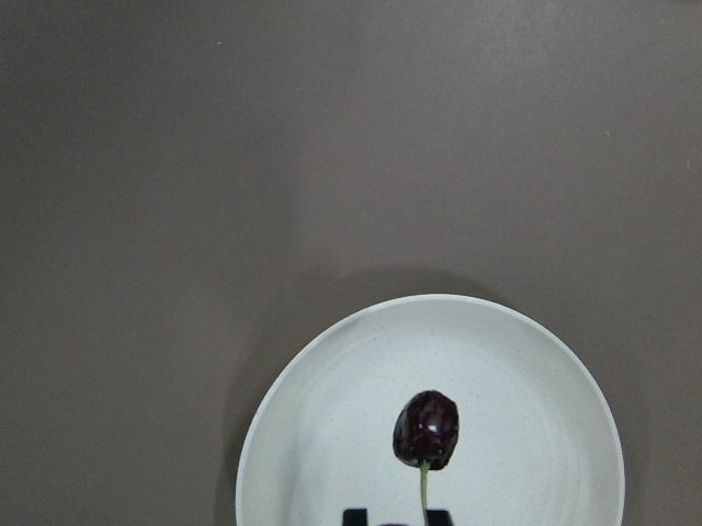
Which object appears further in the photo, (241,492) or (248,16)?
(248,16)

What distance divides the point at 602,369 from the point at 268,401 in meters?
0.191

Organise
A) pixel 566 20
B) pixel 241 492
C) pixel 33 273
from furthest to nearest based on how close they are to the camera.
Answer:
1. pixel 566 20
2. pixel 33 273
3. pixel 241 492

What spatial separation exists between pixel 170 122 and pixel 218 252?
0.247 feet

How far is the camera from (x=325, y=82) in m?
0.281

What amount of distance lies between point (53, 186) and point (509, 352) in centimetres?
26.0

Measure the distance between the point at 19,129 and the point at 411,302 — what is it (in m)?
0.226

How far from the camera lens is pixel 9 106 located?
0.878ft

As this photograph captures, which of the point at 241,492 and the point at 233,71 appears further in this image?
the point at 233,71

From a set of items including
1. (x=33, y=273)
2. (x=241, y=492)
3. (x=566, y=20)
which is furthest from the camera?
(x=566, y=20)

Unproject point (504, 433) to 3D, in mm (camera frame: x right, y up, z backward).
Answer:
(84, -96, -282)

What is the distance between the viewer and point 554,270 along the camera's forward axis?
29.0 centimetres

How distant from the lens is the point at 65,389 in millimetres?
268

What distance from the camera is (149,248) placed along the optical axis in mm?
272

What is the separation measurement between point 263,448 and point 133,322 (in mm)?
97

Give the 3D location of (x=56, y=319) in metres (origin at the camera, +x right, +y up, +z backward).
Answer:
(-0.157, -0.031, -0.268)

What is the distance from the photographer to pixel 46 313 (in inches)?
10.54

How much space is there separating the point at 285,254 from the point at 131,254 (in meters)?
0.082

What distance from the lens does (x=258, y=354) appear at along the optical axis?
27.6cm

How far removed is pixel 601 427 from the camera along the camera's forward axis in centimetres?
26.5

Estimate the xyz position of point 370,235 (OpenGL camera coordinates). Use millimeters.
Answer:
(10, 15, -282)

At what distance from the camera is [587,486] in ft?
0.900

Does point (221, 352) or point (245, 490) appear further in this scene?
point (221, 352)
